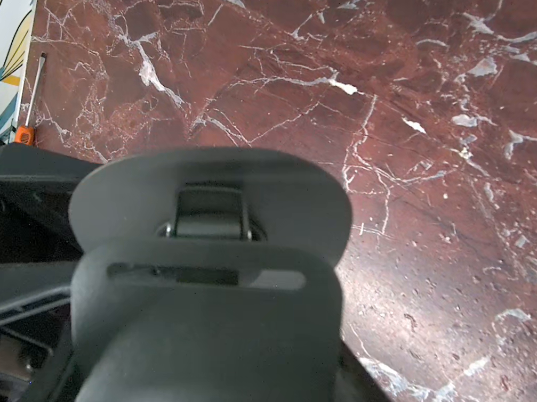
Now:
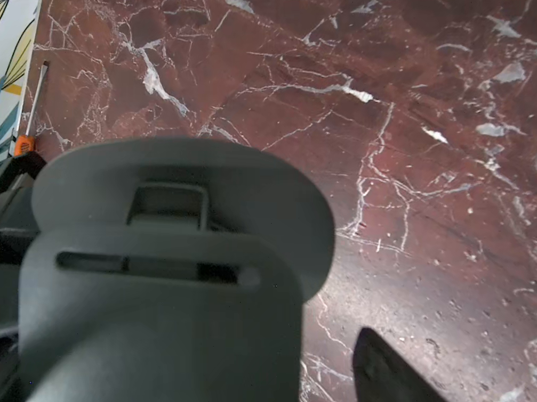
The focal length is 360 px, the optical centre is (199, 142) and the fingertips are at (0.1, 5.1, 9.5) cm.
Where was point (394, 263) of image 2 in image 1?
[375, 245]
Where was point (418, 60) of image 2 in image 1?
[399, 54]
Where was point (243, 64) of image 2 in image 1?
[235, 57]
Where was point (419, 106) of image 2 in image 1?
[400, 98]
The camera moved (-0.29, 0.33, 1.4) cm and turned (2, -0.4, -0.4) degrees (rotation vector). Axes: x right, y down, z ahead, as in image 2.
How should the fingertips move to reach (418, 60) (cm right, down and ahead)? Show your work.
Match in image 1: (399, 54)
Lens distortion: small
With the camera's turn undone = (399, 54) rotated by (-2, 0.4, 0.4) degrees = (401, 68)
Parallax in x = 401 - 418 = -17 px
Pixels from centre = 401 - 199 = 202 px
Depth = (focal length · move right - pixels from centre · move ahead) / parallax = (360 · (-0.29) - 202 · 1.4) / (-17) = (-104.4 - 282.8) / (-17) = -387.2 / (-17) = 22.8 cm
Right of the camera ≈ 13.9 cm
Down from the camera ≈ -4.8 cm
Offset = (right, down, depth) - fingertips = (13.9, -4.8, 22.8) - (0.1, 5.1, 9.5) = (13.8, -9.9, 13.3) cm
If I closed now, would that point be between the fingertips? no
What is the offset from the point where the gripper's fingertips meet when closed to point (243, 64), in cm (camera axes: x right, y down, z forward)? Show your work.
Match in image 1: (235, 57)
Lens distortion: small
With the camera's turn undone = (235, 57) rotated by (-2, 0.4, 0.4) degrees = (238, 70)
Parallax in y = 70 - 64 = 6 px, too small to triangulate
Depth ≈ 30.9 cm
Right of the camera ≈ 3.8 cm
Down from the camera ≈ -6.2 cm
Offset = (right, down, depth) - fingertips = (3.8, -6.2, 30.9) - (0.1, 5.1, 9.5) = (3.7, -11.3, 21.4) cm
If I closed now, would that point be between the fingertips? no
